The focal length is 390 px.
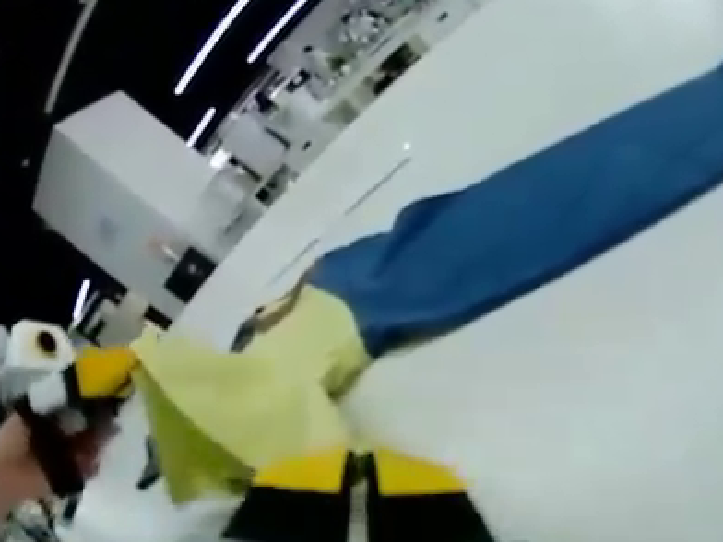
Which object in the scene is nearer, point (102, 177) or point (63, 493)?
point (63, 493)

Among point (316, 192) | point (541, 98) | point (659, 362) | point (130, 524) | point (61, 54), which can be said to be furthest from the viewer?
point (61, 54)

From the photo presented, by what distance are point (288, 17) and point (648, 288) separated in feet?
21.866

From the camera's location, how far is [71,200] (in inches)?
102.76

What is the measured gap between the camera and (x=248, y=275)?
767mm

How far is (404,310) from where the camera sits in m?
0.252

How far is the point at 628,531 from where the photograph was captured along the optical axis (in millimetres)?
77

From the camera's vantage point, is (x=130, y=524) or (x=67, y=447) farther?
(x=130, y=524)

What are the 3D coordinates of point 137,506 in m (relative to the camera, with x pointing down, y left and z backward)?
(0.375, 0.351, -0.455)

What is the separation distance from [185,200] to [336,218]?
2.748m

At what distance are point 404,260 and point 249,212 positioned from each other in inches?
114.96

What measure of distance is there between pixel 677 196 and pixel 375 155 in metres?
0.488

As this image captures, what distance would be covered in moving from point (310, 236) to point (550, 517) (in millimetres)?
515

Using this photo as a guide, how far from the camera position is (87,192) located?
8.418 feet

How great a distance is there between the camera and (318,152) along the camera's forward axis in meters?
2.403

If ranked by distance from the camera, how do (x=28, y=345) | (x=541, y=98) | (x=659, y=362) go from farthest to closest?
(x=541, y=98)
(x=28, y=345)
(x=659, y=362)

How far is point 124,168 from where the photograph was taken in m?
2.574

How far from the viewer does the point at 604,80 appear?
0.227 m

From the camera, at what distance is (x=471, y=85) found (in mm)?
453

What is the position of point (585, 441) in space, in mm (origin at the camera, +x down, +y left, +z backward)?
(60, -78, -110)

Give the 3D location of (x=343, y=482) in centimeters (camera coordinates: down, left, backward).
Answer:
(5.4, 0.4, -8.9)

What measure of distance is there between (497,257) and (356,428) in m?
0.132

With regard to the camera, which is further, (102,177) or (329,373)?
(102,177)
